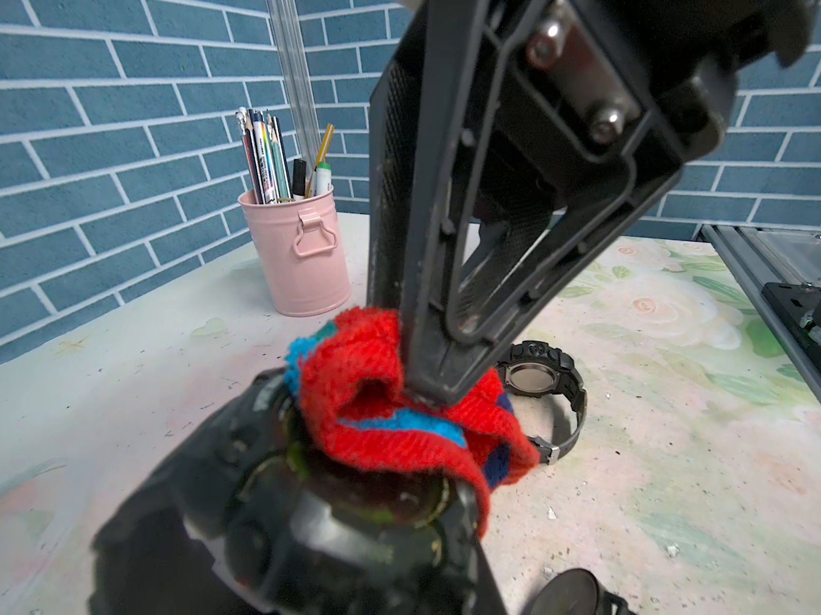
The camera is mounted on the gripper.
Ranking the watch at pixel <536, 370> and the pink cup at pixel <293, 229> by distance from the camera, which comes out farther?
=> Farther: the pink cup
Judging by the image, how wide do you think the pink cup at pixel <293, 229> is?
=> Roughly 8.0 centimetres.
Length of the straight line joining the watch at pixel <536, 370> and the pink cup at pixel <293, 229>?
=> approx 25.5 centimetres
